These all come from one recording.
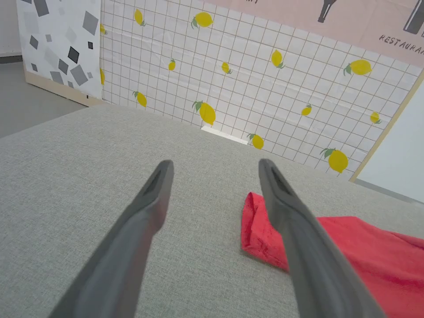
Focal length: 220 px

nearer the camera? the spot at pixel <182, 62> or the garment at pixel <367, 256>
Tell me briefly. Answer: The garment at pixel <367, 256> is closer to the camera.
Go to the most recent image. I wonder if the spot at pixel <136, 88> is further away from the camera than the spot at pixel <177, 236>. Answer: Yes
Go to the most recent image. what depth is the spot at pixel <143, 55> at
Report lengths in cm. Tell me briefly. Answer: Somewhere near 88.3 centimeters.
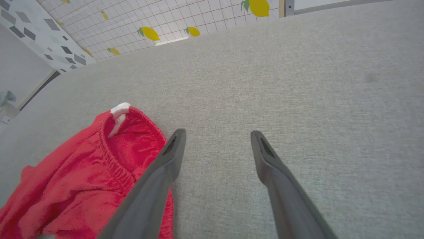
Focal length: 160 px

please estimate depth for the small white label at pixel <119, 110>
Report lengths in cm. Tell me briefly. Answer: The depth is 18.8 centimeters.
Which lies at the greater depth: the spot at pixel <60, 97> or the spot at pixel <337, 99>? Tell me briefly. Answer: It's the spot at pixel <60, 97>.
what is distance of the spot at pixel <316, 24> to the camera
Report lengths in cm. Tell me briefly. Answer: Roughly 24.1 centimeters.
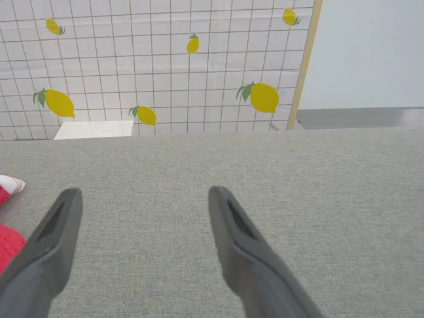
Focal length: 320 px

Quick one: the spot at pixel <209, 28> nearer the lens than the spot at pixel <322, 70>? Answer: Yes
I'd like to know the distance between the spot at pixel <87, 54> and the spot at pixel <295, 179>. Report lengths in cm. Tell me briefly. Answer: The distance is about 64.3 centimeters.
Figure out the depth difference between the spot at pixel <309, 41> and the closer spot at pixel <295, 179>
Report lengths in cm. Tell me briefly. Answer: The spot at pixel <309, 41> is 49.2 centimeters farther back.
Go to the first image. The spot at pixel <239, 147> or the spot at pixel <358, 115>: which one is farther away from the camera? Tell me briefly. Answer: The spot at pixel <358, 115> is deeper.
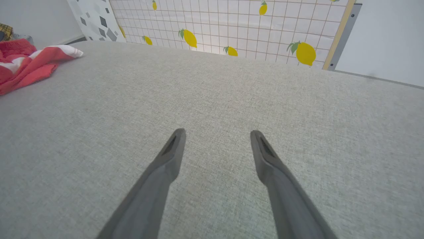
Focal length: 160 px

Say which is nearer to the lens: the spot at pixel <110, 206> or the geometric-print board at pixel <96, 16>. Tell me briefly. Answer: The spot at pixel <110, 206> is closer.
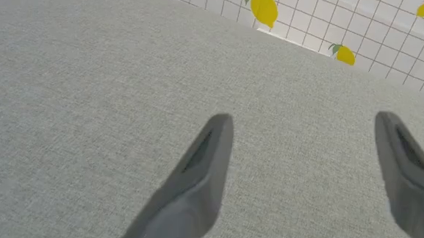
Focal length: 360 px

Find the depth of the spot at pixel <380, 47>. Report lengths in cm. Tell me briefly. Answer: That's 82.3 centimeters.
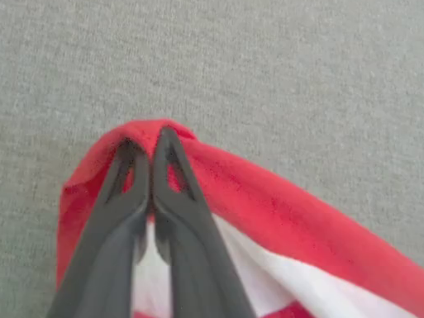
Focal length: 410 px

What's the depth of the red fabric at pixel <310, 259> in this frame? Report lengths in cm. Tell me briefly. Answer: I'd say 17.8 centimeters.
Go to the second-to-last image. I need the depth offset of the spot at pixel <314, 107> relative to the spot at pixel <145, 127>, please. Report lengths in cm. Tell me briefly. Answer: About 5.0 centimeters.
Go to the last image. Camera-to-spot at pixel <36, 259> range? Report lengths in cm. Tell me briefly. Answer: I'd say 15.3 centimeters.
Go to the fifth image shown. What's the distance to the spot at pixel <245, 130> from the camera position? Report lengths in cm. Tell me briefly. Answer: Looks like 28.2 centimeters.
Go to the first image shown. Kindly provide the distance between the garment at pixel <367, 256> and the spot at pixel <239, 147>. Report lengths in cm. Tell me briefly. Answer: It comes to 25.2 centimeters.
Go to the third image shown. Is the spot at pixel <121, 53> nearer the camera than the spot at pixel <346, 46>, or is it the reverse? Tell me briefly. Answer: The spot at pixel <121, 53> is nearer.
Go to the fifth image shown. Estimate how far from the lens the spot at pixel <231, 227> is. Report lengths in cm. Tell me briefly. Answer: Estimated at 21.7 centimeters.
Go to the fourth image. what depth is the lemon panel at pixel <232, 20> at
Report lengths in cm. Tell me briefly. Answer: About 68.0 centimeters.
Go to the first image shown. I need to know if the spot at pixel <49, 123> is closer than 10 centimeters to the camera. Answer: No
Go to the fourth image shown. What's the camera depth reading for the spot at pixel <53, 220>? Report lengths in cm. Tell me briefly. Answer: Somewhere near 11.1 centimeters.
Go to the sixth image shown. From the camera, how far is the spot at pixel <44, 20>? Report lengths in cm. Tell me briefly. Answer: That's 17.3 centimeters.
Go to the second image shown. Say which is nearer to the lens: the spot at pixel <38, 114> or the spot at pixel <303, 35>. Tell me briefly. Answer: It looks like the spot at pixel <303, 35> is nearer.
